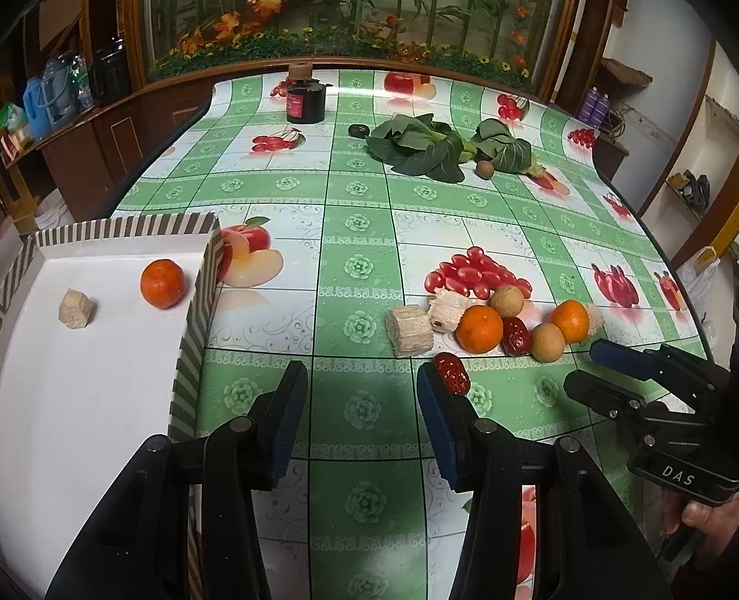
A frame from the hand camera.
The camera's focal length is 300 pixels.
Q: The surface at (193, 372) closer than the surface at (373, 105)? Answer yes or no.
A: Yes
Q: The surface at (535, 195) closer than the surface at (126, 311)? Answer yes or no.
A: No
Q: The surface at (456, 439) closer than the surface at (490, 314)? Answer yes or no.
A: Yes
Q: distance the surface at (373, 105) and the surface at (193, 372)
Use m.
A: Roughly 0.47 meters
Q: Measure how far the surface at (142, 226) and the surface at (126, 311) are from each other. Use m.
A: Roughly 0.07 meters
Q: For this image, determine the depth of the surface at (142, 226). Use m.
A: Roughly 0.17 meters
Q: Compute the norm of the vector from the surface at (535, 195) to the surface at (490, 314). Use m.
A: Roughly 0.25 meters
